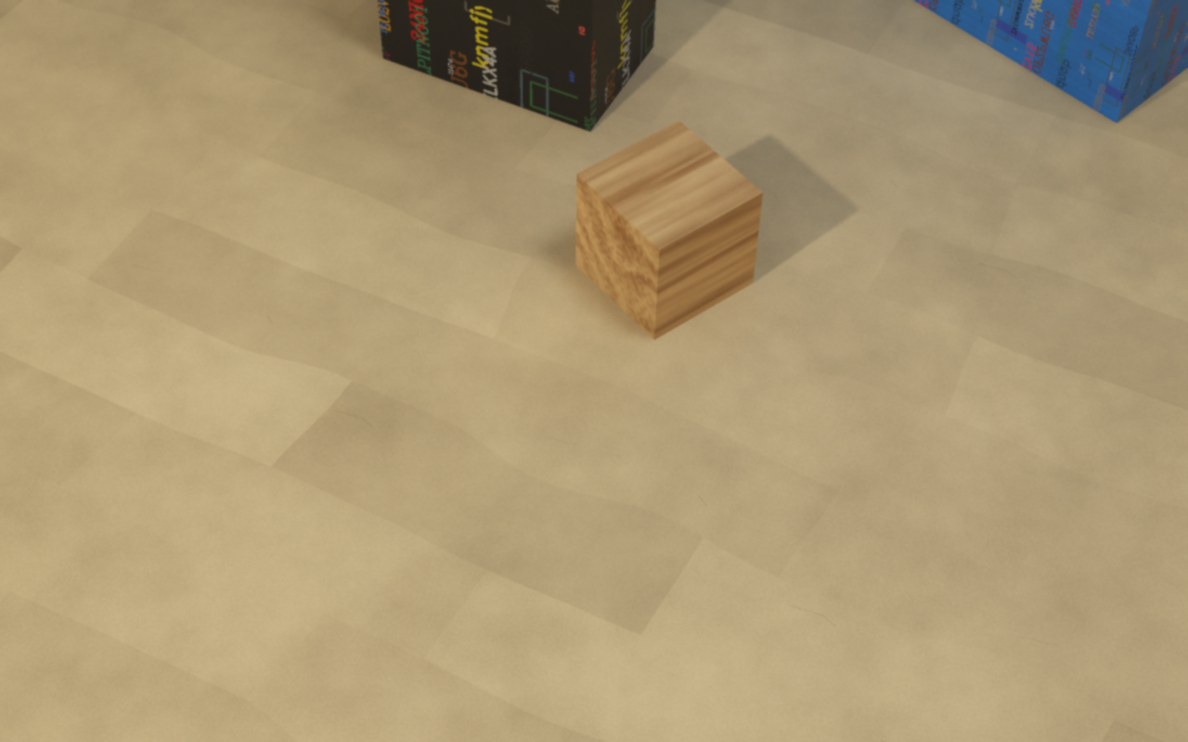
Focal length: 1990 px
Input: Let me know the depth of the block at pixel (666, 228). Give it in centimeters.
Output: 74.1 cm
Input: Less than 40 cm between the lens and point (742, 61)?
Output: nope
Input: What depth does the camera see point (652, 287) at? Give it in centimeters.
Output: 75.3 cm
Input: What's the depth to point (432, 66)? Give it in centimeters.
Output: 86.4 cm
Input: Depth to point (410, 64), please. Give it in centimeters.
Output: 87.0 cm
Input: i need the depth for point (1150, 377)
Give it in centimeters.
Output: 76.3 cm
